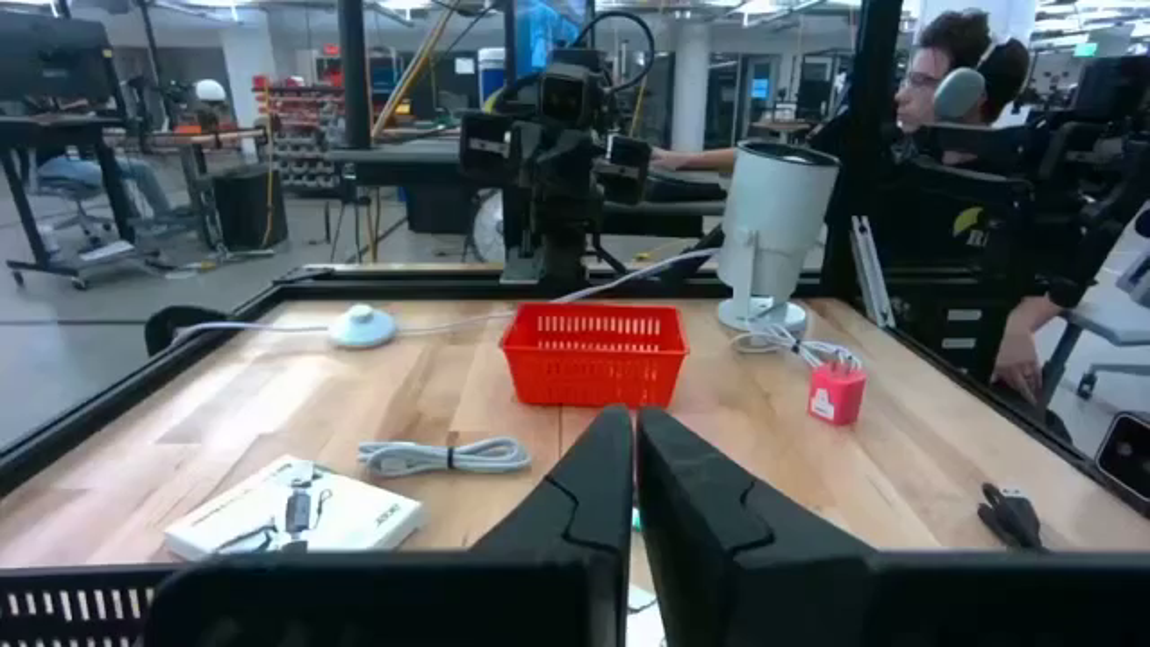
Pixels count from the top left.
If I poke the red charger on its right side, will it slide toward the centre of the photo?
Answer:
Yes.
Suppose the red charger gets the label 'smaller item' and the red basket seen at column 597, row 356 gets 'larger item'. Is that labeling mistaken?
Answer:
No.
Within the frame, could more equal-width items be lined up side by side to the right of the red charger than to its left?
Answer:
No.
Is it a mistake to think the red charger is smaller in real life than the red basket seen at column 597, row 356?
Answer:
No.
